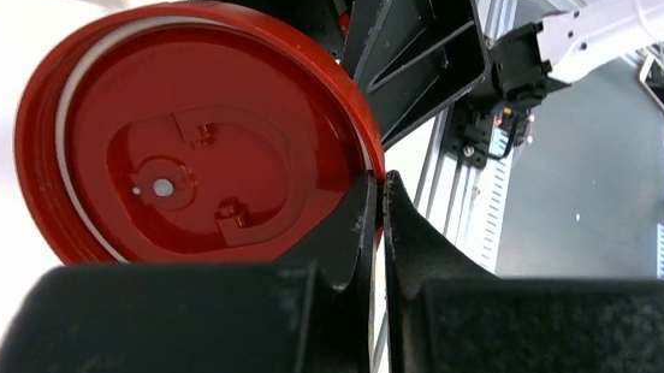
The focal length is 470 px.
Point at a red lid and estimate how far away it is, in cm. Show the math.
Position in the image: (190, 130)
Edge pixels: (16, 132), (376, 129)
Span in the image = √((376 − 16)² + (132 − 129)²) = 360 px
Physical span ≈ 11.0 cm
Depth = focal length × physical span ÷ span in the image = 470 × 11.0 ÷ 360 = 14.4 cm
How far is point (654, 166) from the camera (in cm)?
84.0
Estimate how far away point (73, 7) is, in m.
0.418
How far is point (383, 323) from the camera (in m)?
0.048
